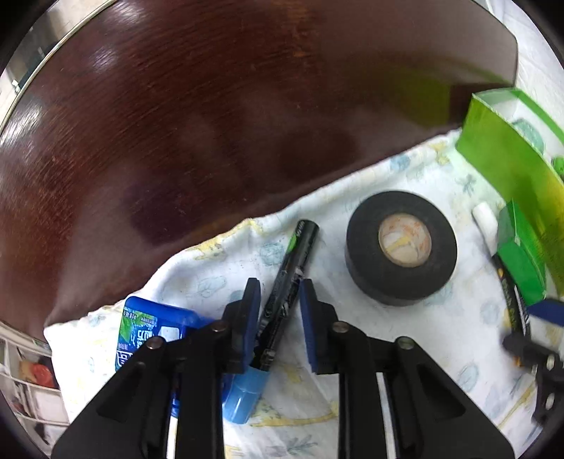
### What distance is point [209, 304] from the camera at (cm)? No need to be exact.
Somewhere near 13 centimetres.

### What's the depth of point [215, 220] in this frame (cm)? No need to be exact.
It's about 12 centimetres away.

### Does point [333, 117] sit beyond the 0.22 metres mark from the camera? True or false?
False.

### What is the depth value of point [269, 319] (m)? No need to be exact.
I'd estimate 0.11 metres.

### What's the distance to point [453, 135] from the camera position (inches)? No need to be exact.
6 inches.

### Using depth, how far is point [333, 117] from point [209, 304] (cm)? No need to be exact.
13 centimetres

